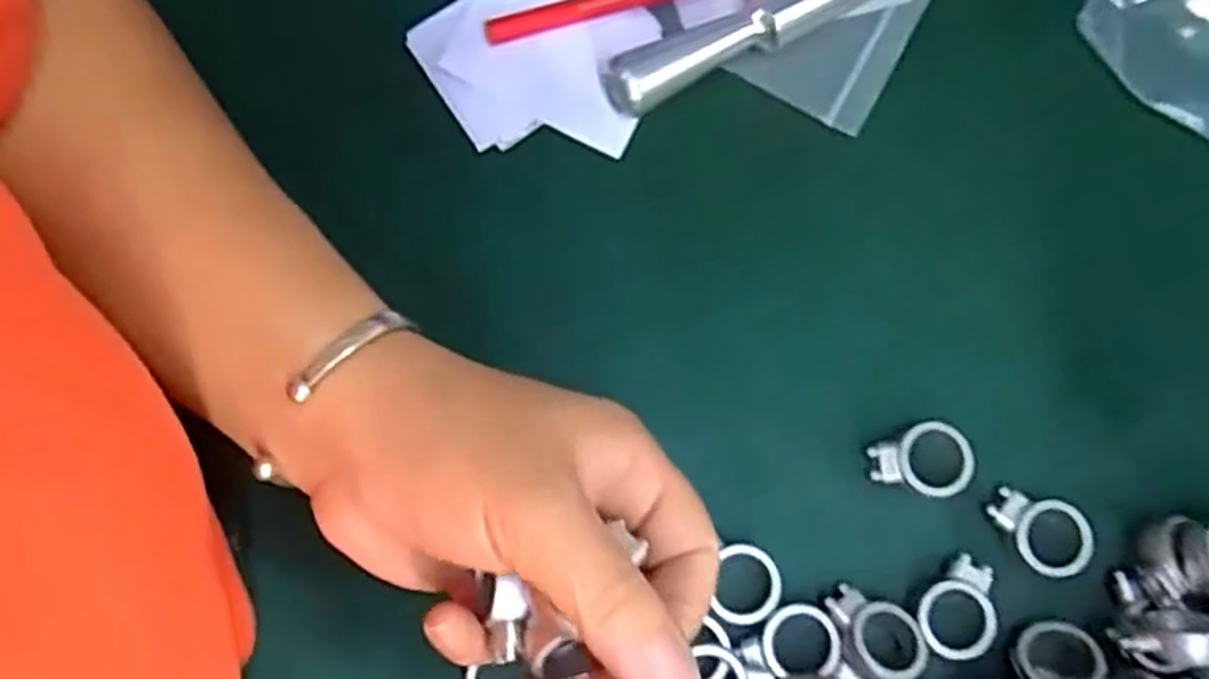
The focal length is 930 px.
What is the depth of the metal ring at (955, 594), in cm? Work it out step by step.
Edges: (963, 553), (963, 662)
True size ≈ 3.6 cm
Size in the image = 662 − 553 = 109 px
Depth = focal length × true size ÷ size in the image = 930 × 3.6 ÷ 109 = 30.7 cm
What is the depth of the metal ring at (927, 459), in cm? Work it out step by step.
Edges: (865, 458), (975, 458)
True size ≈ 3.7 cm
Size in the image = 975 − 865 = 110 px
Depth = focal length × true size ÷ size in the image = 930 × 3.7 ÷ 110 = 31.3 cm
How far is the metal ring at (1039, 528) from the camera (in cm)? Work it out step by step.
Edges: (1002, 487), (1085, 570)
True size ≈ 4.0 cm
Size in the image = √((1085 − 1002)² + (570 − 487)²) = 117 px
Depth = focal length × true size ÷ size in the image = 930 × 4.0 ÷ 117 = 31.8 cm
